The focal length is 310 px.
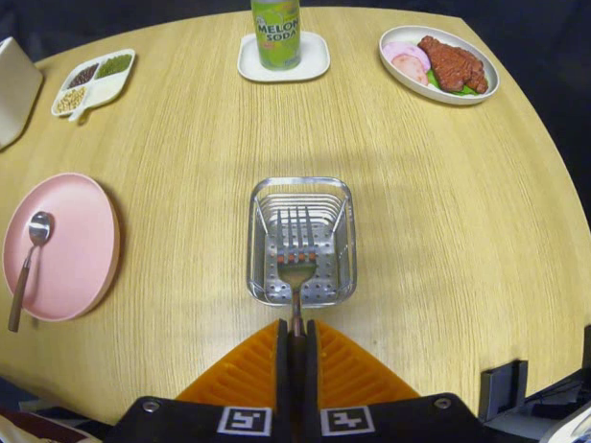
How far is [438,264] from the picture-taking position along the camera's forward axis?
0.303 m

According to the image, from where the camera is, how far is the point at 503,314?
27.5 cm

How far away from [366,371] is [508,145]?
16.41 inches

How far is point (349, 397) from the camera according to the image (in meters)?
0.084

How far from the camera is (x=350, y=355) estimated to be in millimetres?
112

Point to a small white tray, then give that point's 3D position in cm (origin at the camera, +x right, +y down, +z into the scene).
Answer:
[309,62], at (2.1, -27.0, 41.3)

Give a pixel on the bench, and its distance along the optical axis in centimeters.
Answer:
(442, 241), 31.2 centimeters

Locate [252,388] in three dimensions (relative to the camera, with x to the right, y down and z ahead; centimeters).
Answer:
(-1.4, 6.4, 9.0)

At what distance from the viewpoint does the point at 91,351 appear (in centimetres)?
27.1

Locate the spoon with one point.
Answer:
(29,266)

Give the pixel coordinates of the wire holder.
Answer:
[300, 241]

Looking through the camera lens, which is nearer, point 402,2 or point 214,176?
point 214,176

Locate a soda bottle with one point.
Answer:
[275,15]

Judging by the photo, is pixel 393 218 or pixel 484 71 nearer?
pixel 393 218

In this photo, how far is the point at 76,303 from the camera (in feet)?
0.938

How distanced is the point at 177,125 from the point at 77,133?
0.608 ft

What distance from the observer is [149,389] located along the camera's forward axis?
257mm

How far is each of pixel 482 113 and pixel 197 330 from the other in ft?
1.597

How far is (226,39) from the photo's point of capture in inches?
18.12

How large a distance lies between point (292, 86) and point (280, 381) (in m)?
0.414

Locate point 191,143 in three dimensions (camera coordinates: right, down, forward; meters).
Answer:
(-0.132, -0.111, 0.371)

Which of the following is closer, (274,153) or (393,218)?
(393,218)

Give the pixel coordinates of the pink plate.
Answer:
[75, 262]
